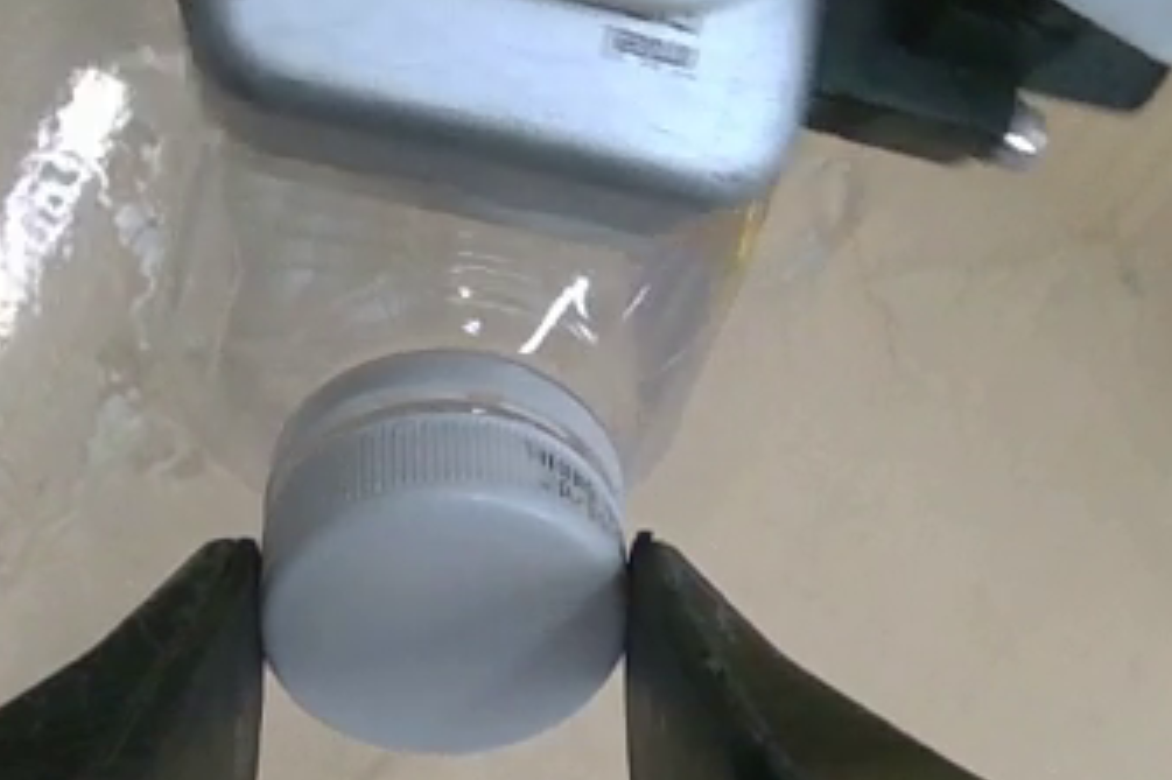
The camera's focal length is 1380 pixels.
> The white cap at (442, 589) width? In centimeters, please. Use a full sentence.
Width-wise, the white cap at (442, 589) comes in at 3.7 cm.
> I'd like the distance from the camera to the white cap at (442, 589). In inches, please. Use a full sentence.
Seen from the camera, the white cap at (442, 589) lies at a depth of 5.6 in.
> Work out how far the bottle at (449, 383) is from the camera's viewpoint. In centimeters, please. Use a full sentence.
The bottle at (449, 383) is at a depth of 14.5 cm.
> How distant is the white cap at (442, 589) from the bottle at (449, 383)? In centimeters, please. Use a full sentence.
The bottle at (449, 383) and the white cap at (442, 589) are 2.2 cm apart.
